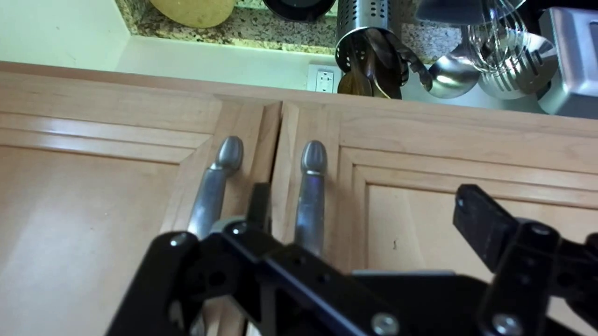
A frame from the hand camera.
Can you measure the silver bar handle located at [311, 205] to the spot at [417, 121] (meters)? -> about 0.104 m
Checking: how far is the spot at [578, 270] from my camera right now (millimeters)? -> about 112 mm
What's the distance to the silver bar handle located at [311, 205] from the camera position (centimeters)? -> about 17.2 cm
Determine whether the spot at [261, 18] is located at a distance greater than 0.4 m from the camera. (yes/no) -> yes
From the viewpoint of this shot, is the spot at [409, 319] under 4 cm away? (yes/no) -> no
